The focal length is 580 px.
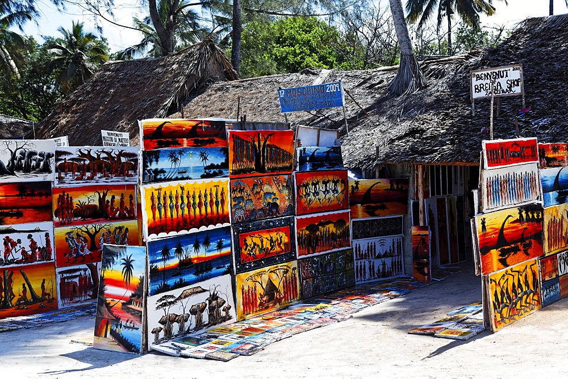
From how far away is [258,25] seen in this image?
28.0m

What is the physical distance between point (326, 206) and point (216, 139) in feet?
8.85

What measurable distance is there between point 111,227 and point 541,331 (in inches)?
264

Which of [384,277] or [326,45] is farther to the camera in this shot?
[326,45]

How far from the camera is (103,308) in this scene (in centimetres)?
699

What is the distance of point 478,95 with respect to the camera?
9.50 meters

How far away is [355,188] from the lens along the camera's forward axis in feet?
33.9

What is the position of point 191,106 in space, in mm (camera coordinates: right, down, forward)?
(-2672, -2377, 16688)

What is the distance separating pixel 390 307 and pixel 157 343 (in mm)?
3547

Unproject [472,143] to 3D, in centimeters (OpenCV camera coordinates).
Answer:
(318, -77, 977)

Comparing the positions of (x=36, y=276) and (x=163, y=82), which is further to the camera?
(x=163, y=82)

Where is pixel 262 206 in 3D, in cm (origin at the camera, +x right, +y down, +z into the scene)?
(-31, 25, 852)

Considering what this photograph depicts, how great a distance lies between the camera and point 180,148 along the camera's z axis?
7301 millimetres

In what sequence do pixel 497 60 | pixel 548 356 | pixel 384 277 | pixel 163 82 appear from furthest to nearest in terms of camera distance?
pixel 163 82, pixel 497 60, pixel 384 277, pixel 548 356

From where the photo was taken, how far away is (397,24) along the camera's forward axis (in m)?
14.8

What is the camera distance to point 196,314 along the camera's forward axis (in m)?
7.39

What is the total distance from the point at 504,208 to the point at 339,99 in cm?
458

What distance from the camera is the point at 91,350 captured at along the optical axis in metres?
6.89

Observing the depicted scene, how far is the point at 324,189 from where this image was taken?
381 inches

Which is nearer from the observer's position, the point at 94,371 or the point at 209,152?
the point at 94,371

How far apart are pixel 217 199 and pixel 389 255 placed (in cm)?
420

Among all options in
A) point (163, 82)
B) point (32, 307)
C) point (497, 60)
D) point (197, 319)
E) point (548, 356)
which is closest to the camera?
point (548, 356)

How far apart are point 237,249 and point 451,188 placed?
559 centimetres
